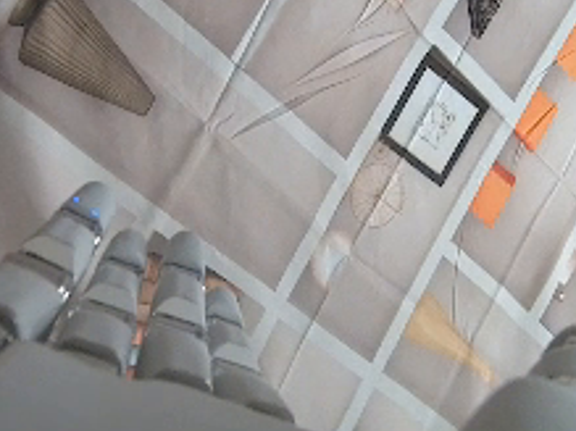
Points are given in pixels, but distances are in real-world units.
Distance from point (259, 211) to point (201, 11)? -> About 7 inches, straight-line.
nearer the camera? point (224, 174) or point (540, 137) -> Point (224, 174) is closest.
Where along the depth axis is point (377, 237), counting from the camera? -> 25 inches.
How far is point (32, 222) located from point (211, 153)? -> 7 inches
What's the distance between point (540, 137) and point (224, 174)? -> Looks like 15 inches.
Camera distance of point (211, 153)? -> The camera is 23 inches from point (211, 153).
